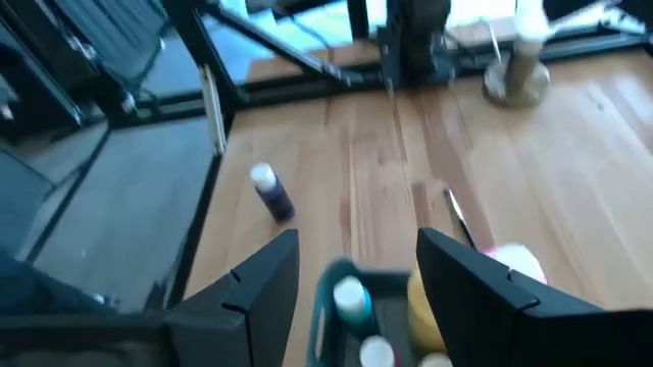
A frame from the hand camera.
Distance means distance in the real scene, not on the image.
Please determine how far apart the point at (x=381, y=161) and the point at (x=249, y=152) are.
23.4 cm.
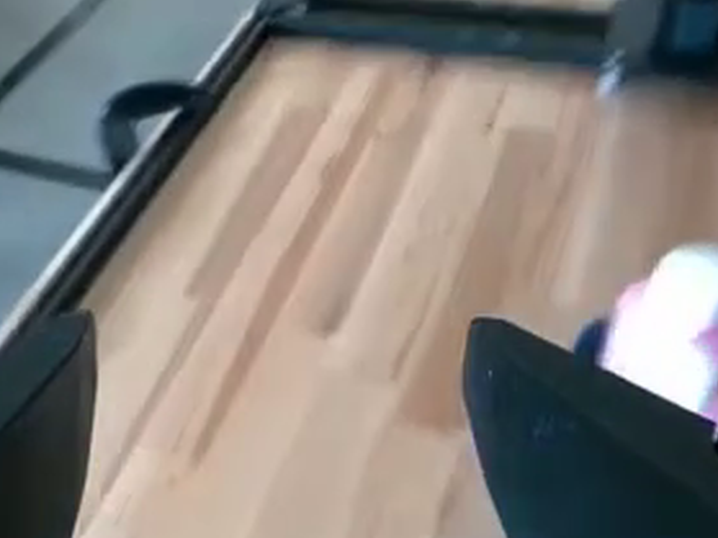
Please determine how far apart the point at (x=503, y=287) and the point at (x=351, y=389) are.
12.7 cm.
